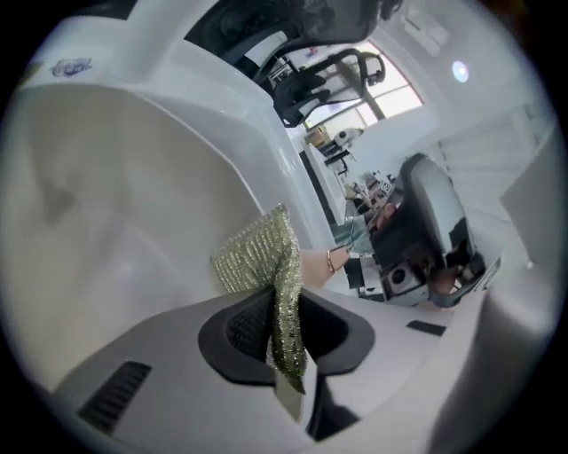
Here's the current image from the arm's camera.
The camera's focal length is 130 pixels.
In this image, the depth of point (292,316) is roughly 8.9 cm.
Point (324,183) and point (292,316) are 64.5 cm apart.
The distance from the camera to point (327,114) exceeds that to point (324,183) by 290.9 cm.
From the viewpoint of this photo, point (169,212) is 10.5 cm away.
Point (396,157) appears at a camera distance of 254.0 cm.
